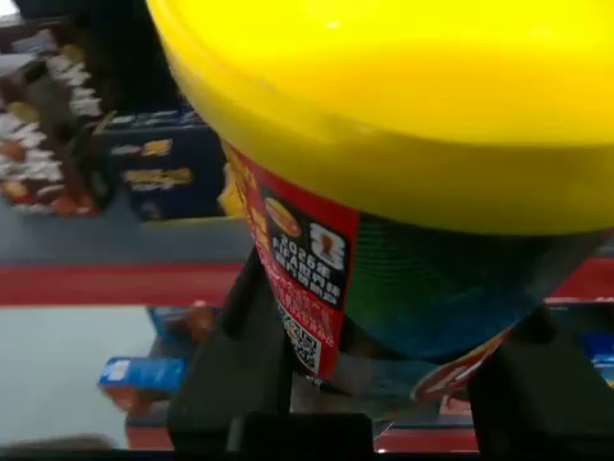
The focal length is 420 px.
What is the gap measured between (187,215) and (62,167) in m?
0.12

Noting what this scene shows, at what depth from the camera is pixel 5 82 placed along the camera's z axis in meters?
0.35

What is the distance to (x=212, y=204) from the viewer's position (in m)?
0.40

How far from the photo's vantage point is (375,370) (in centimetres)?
7.1

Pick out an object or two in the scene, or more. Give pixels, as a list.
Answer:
- chip can [440, 274]

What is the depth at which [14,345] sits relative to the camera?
1340 millimetres

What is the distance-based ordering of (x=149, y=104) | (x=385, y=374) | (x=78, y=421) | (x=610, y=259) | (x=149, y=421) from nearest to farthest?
(x=385, y=374)
(x=610, y=259)
(x=149, y=104)
(x=149, y=421)
(x=78, y=421)

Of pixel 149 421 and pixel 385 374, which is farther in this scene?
pixel 149 421

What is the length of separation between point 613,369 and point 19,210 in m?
0.76

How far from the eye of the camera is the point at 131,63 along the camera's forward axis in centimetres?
55.1

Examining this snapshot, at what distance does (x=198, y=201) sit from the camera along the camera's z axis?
1.305 feet

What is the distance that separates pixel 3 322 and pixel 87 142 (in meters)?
1.29

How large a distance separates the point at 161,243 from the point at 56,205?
123 millimetres

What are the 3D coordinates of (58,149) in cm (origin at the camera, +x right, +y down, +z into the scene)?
(-21.6, -7.1, 38.9)

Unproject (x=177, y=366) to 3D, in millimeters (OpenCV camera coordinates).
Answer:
(-200, 211, 676)

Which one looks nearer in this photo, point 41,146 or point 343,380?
point 343,380

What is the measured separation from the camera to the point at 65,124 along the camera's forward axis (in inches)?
15.46

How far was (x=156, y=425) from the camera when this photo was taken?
69.3cm
